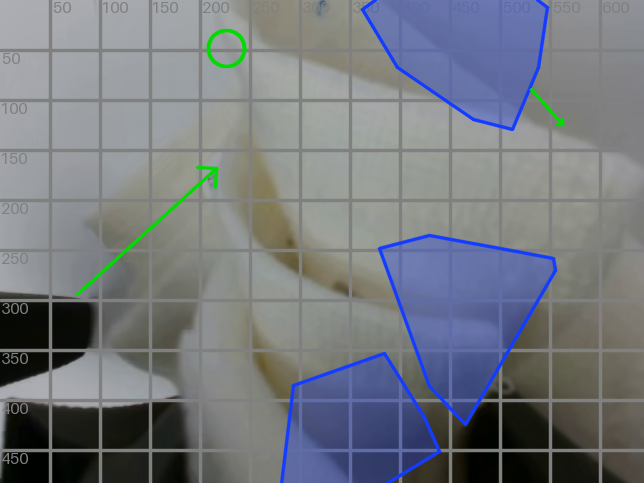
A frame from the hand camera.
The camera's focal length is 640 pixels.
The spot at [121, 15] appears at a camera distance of 21.9 centimeters.
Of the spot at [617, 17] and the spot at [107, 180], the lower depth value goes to the spot at [617, 17].
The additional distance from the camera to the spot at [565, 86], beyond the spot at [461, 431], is 5.0 centimeters.
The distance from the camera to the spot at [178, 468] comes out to 8.8 centimeters.
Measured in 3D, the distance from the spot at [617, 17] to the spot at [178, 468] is 13.2 centimeters.
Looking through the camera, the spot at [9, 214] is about 26.0 centimeters away.
